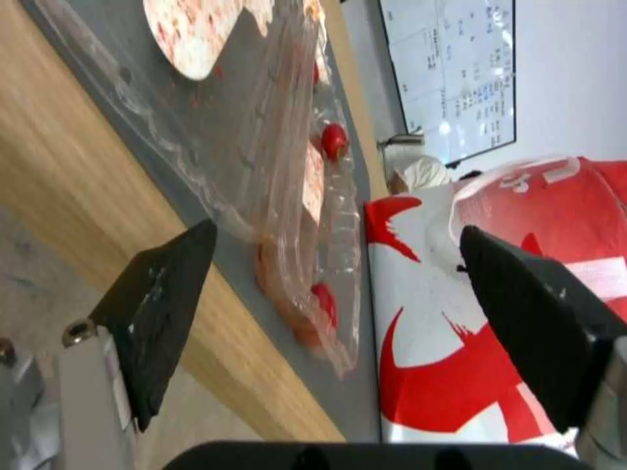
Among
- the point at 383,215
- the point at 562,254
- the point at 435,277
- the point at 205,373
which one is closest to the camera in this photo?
the point at 205,373

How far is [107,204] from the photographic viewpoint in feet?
0.320

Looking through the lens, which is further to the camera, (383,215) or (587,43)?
(587,43)

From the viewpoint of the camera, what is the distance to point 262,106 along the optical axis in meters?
0.206

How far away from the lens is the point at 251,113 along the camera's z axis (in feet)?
0.627

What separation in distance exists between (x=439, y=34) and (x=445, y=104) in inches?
18.27

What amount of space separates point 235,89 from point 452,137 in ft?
10.421

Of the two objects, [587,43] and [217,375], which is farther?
[587,43]

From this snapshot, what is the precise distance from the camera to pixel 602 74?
248.6 centimetres

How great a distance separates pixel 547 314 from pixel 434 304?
281 millimetres

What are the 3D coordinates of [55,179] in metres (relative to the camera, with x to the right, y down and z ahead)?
(-0.070, -0.012, 0.085)

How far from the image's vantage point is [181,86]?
13.6 centimetres

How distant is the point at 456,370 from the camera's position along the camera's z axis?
1.038 ft

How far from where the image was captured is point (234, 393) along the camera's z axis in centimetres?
15.3

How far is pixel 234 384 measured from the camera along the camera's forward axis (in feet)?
0.486

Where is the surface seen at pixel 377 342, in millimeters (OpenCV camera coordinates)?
(79, 96, 385)

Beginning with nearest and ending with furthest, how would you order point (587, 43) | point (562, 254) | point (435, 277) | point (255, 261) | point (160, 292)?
point (160, 292) → point (255, 261) → point (562, 254) → point (435, 277) → point (587, 43)

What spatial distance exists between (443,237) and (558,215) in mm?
109

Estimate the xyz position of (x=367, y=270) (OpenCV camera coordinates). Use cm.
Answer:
(7.3, 3.4, 42.9)

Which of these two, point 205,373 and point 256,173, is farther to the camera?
point 256,173

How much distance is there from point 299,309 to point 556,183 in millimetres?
309

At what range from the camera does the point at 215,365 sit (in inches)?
5.45
